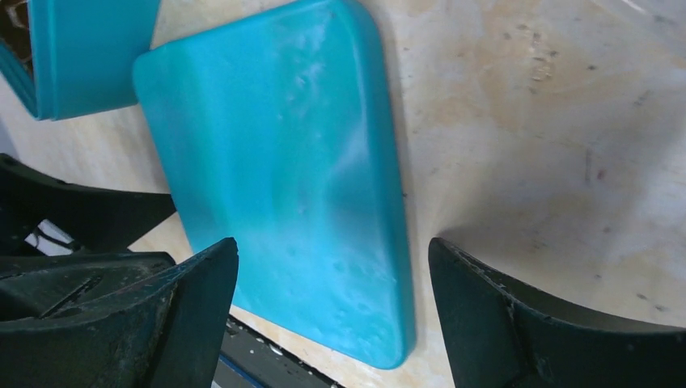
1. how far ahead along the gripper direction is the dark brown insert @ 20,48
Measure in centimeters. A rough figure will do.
About 13 cm
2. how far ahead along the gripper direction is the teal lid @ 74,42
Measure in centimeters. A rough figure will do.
About 10 cm
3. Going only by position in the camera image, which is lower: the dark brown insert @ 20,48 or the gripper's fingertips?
The gripper's fingertips
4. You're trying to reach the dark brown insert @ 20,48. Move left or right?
Left
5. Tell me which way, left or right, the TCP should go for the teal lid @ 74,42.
Left
